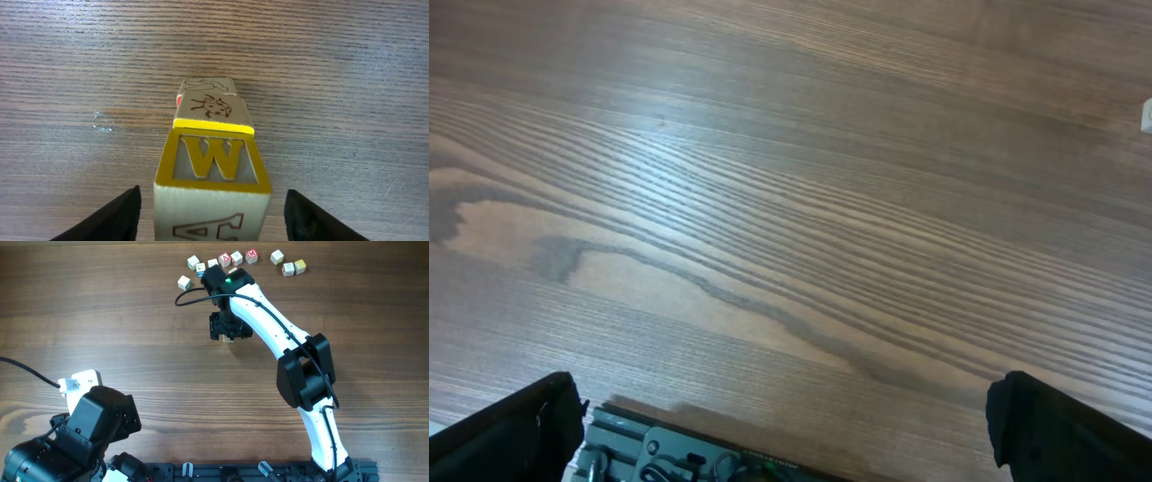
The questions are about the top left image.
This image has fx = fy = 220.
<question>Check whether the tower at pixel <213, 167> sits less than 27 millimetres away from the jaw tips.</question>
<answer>No.</answer>
